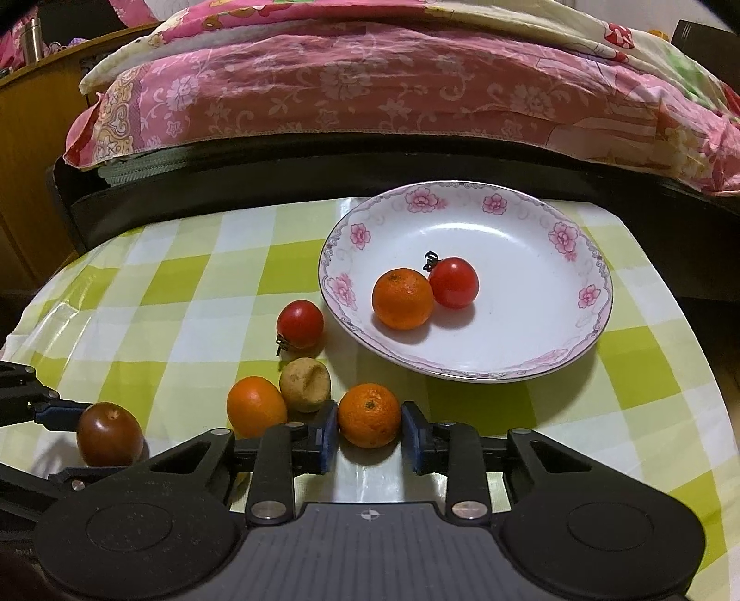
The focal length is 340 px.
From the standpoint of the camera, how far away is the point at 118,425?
140mm

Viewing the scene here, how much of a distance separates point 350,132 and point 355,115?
17 millimetres

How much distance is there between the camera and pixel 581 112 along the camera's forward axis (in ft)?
0.734

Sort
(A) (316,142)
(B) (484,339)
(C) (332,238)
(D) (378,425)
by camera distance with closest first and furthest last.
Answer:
(D) (378,425) → (B) (484,339) → (C) (332,238) → (A) (316,142)

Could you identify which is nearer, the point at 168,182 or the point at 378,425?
the point at 378,425

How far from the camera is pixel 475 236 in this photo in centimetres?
24.9

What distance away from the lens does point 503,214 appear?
249mm

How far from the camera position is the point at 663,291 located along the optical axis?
20.1 cm

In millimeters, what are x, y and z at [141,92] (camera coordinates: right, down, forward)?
(-253, -256, 244)

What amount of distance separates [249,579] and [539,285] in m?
0.227

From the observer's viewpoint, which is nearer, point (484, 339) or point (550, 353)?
point (550, 353)

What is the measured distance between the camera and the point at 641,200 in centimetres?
26.5

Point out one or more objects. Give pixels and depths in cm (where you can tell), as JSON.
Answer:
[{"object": "red cherry tomato", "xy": [453, 282], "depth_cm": 19.1}, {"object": "wooden cabinet", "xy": [27, 138]}, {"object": "tan fruit", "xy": [305, 378], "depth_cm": 16.9}, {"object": "flowered plate", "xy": [582, 342], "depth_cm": 15.1}, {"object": "small orange", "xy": [368, 413], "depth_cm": 13.8}, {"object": "pink flowered quilt", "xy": [370, 83], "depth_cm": 23.8}]

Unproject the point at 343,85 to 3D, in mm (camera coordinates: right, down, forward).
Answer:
(-25, -207, 241)

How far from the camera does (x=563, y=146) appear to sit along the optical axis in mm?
247

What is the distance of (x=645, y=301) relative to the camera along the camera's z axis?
0.654ft

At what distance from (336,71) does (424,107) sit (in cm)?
8.4

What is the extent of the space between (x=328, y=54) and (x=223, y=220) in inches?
7.32
